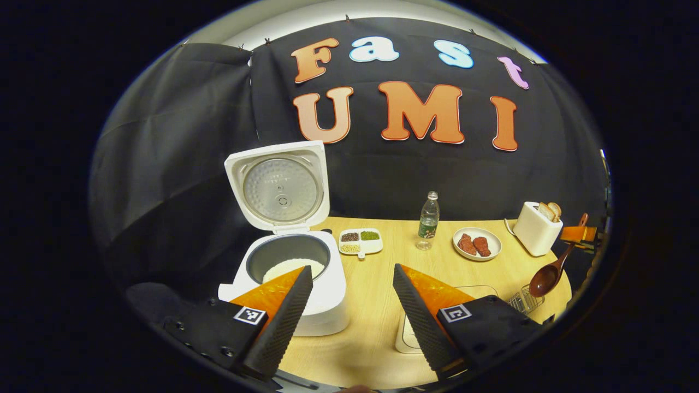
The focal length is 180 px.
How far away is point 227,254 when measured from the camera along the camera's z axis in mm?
717

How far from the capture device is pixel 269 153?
1.134 feet

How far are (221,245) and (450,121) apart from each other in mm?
1248

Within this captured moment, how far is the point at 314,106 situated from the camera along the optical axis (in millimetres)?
769

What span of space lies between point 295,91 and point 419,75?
65.5 centimetres

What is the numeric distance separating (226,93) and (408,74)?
93.5 cm

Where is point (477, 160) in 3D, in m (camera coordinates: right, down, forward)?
(0.550, -0.187, 0.584)

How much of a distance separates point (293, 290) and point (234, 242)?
91.9 centimetres

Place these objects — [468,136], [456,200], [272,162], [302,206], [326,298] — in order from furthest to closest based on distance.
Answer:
1. [456,200]
2. [468,136]
3. [302,206]
4. [272,162]
5. [326,298]

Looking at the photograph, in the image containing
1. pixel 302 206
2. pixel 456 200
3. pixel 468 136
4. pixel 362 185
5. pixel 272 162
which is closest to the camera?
pixel 272 162

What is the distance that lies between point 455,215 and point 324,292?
734mm

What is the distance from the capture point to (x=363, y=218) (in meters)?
0.93

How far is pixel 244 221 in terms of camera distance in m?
0.86

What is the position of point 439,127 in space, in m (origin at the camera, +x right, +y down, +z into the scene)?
(0.377, -0.338, 0.604)

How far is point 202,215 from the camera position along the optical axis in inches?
23.02

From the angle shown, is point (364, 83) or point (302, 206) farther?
point (364, 83)

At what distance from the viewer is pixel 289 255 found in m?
0.49

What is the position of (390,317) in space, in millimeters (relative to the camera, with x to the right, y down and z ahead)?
(99, 321, 318)

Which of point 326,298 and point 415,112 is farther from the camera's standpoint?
point 415,112

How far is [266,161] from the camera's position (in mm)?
362

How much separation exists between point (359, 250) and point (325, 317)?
0.40 m

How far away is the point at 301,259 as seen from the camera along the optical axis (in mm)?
502
